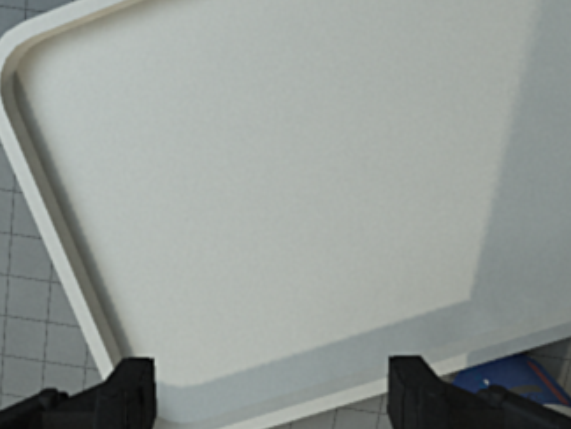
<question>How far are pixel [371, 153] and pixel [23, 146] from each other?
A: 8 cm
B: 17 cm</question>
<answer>B: 17 cm</answer>
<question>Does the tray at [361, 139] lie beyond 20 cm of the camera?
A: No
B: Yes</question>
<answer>B: Yes</answer>
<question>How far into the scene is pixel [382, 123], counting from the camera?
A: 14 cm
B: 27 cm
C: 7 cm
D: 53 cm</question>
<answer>B: 27 cm</answer>
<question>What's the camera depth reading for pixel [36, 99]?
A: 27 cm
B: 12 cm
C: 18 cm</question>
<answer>A: 27 cm</answer>
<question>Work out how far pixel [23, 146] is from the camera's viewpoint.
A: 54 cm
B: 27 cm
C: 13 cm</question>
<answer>B: 27 cm</answer>
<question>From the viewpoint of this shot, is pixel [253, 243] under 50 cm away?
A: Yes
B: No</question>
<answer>A: Yes</answer>
